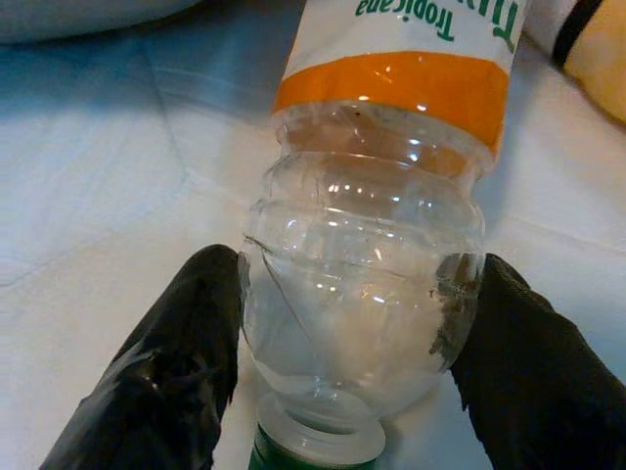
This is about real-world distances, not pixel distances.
| distance the point at [319, 442] to the point at [594, 370] | 5.3cm. |
| depth at the point at [307, 109] | 7.9cm. |
| the green cap at [313, 452] camera distance | 8.3cm. |
| the point at [295, 448] depth | 8.3cm. |
| more distant of the point at [332, 123] / the point at [123, 70] | The point at [123, 70]. |
| point-to-point distance the point at [332, 123]–the green cap at [313, 452] | 6.8cm. |
